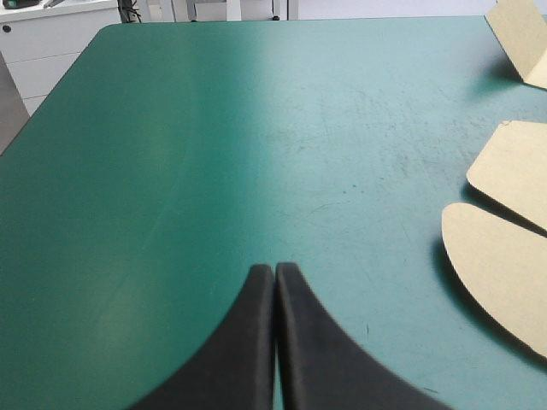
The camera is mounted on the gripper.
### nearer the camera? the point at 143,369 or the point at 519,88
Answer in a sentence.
The point at 143,369 sits closer.

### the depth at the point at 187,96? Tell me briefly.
Close to 52.8 centimeters.

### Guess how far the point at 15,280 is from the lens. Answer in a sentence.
I'd say 32.2 centimeters.

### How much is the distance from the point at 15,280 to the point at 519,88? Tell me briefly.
Around 57.2 centimeters, point to point.

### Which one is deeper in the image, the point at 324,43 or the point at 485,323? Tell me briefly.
Probably the point at 324,43.

